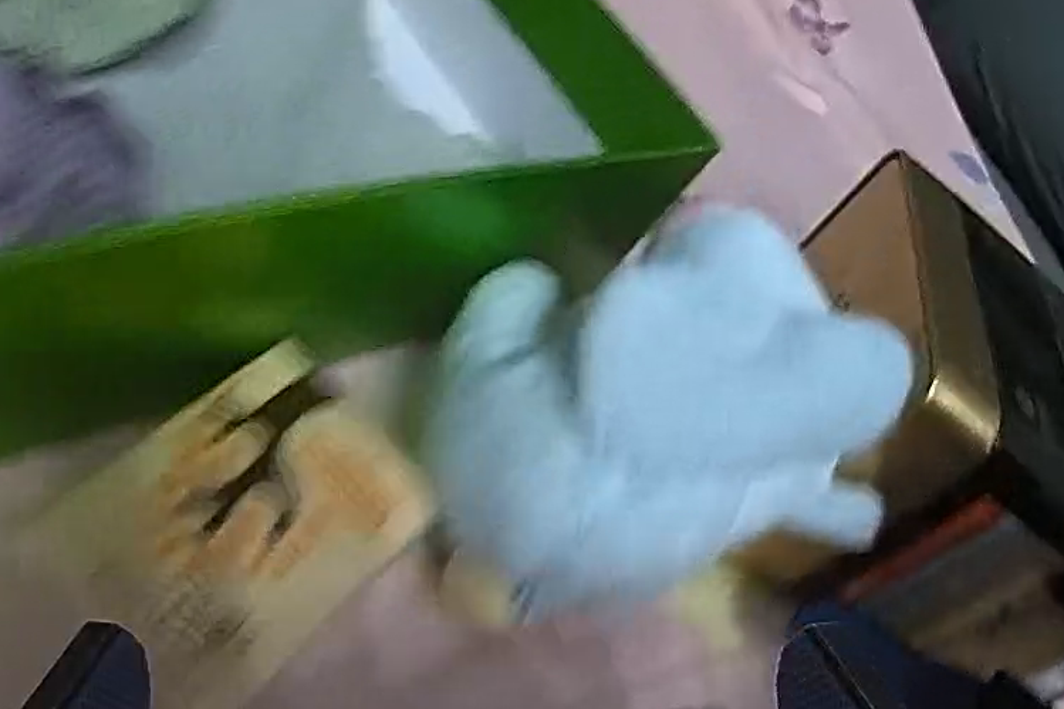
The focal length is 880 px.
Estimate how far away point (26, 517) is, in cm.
16.4
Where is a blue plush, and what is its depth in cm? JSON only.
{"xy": [661, 415], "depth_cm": 15.7}
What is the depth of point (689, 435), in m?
0.16
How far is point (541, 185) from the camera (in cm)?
18.9
